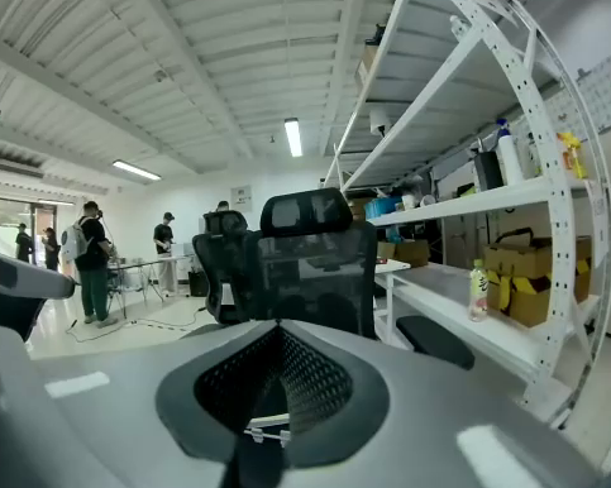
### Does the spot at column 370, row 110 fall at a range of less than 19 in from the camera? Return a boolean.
false

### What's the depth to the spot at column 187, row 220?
370.5 cm

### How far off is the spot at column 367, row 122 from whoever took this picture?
136.1 cm

